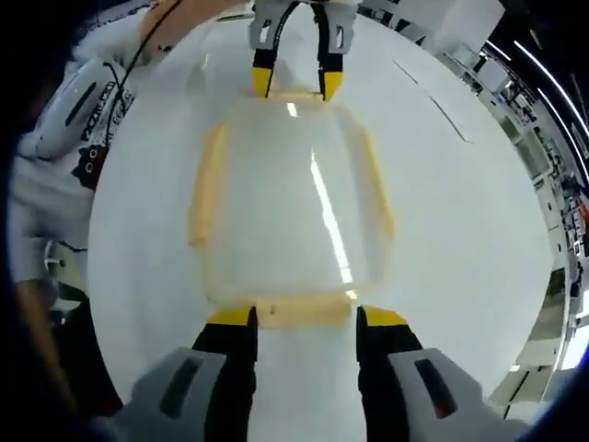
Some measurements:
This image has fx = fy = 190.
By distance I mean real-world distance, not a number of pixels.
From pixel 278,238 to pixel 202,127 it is 0.141m.
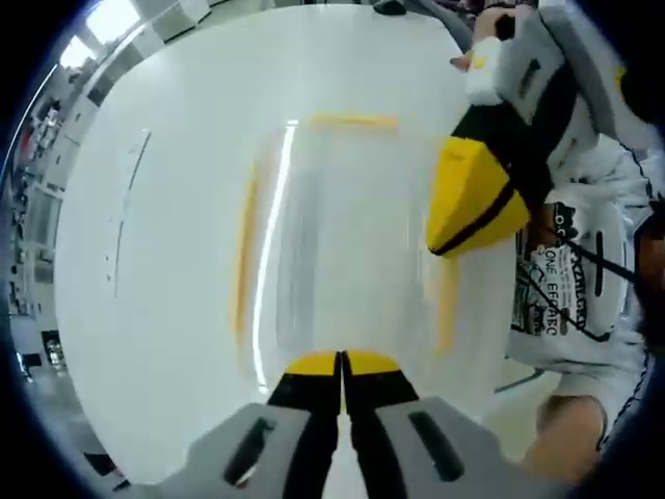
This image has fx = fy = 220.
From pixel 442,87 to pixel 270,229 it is 0.296m.
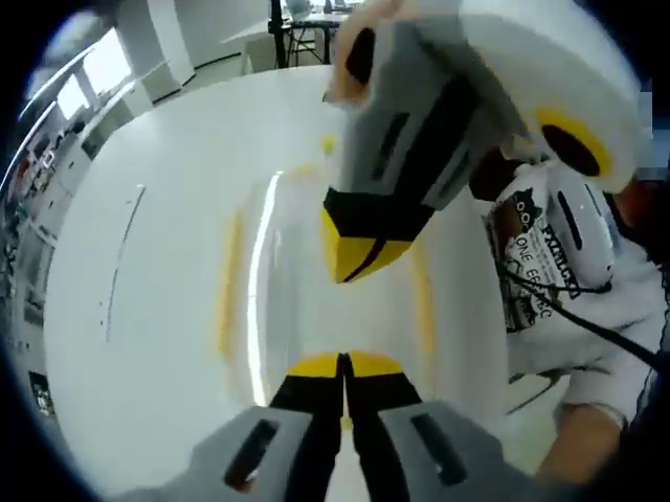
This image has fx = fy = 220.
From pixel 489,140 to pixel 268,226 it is 0.226m.
